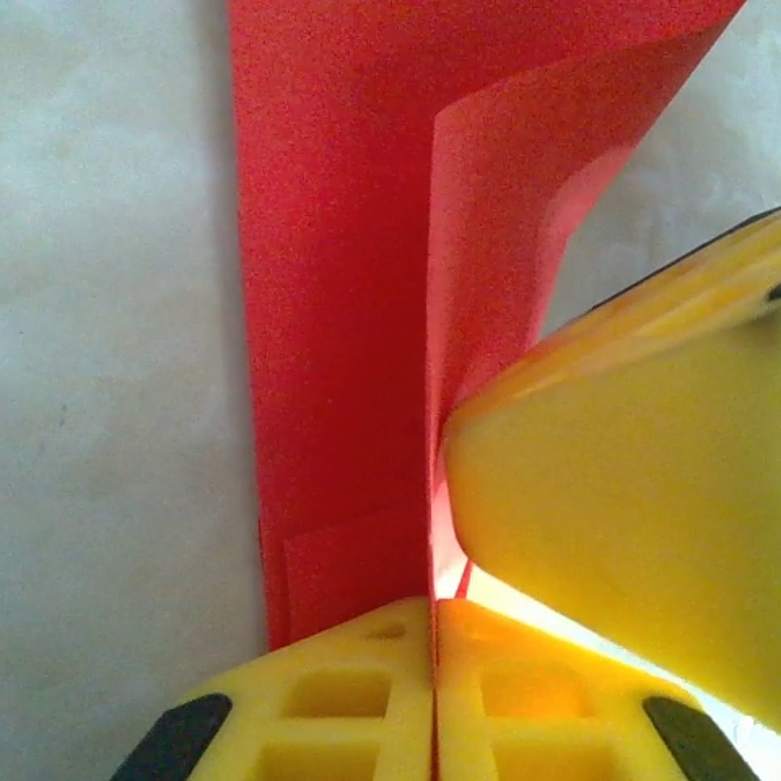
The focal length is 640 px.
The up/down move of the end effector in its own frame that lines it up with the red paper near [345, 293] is 1.8 inches up.
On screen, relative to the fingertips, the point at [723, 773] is lower.
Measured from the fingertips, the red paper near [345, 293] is 2.0 inches away.
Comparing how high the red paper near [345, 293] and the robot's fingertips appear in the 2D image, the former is higher.
